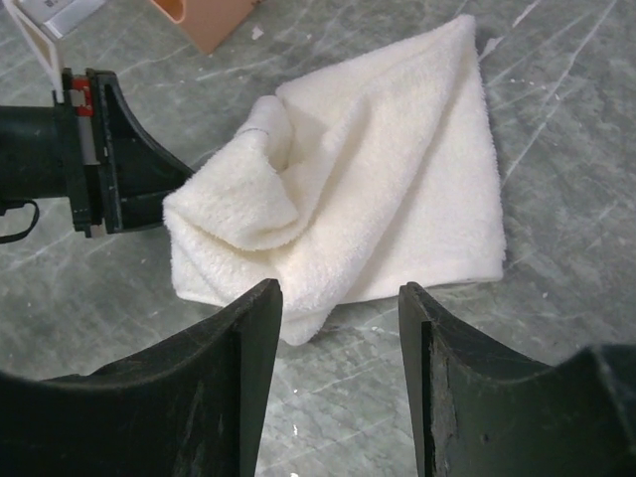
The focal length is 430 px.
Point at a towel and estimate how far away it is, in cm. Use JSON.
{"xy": [340, 204], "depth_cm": 30.4}
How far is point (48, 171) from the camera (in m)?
0.256
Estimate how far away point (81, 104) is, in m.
0.245
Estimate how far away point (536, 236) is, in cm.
27.8
